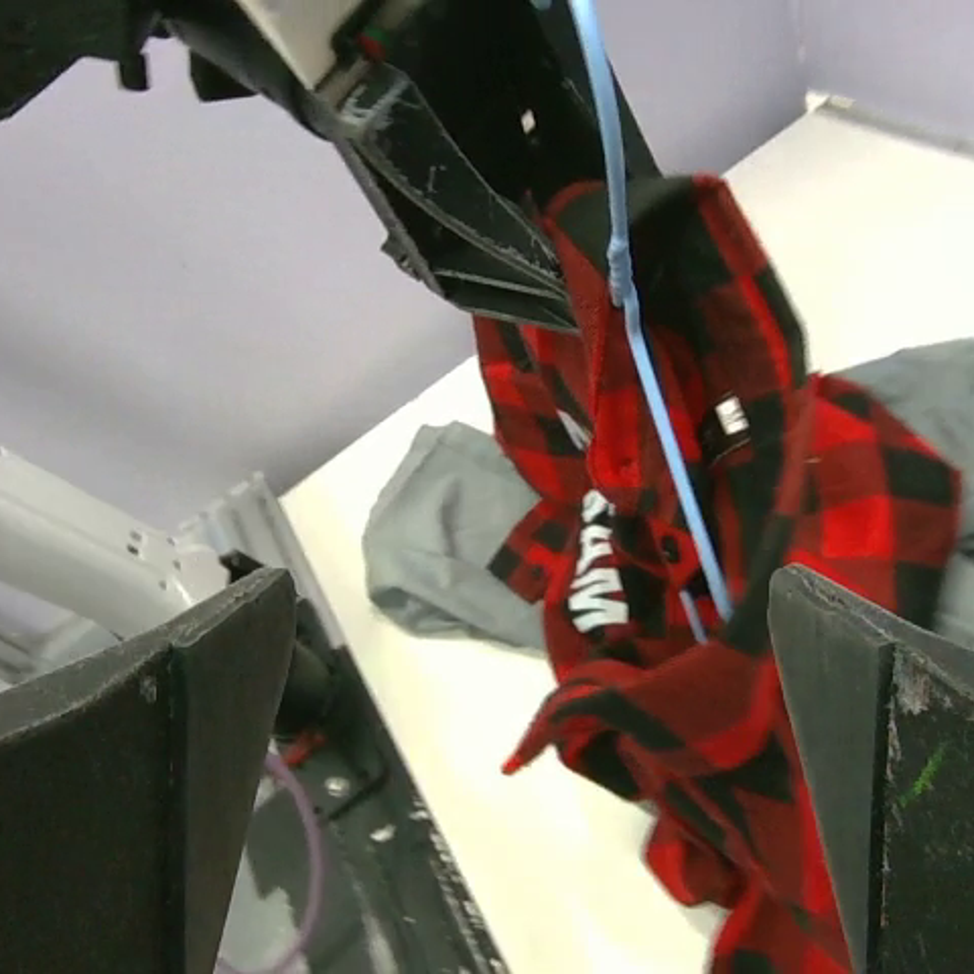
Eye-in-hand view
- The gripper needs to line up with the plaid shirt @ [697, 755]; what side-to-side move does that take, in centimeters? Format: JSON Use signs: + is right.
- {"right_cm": 5.5}
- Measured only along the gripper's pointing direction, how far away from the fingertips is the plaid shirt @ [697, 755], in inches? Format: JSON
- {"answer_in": 0.7}
